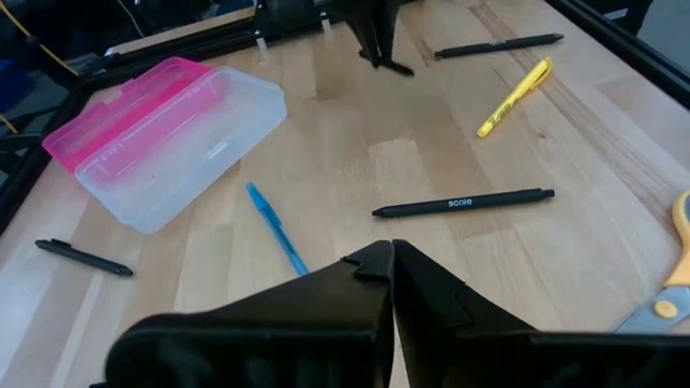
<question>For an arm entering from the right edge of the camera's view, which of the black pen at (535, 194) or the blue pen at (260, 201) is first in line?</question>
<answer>The black pen</answer>
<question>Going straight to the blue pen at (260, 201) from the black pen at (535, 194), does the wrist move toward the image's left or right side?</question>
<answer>Left</answer>
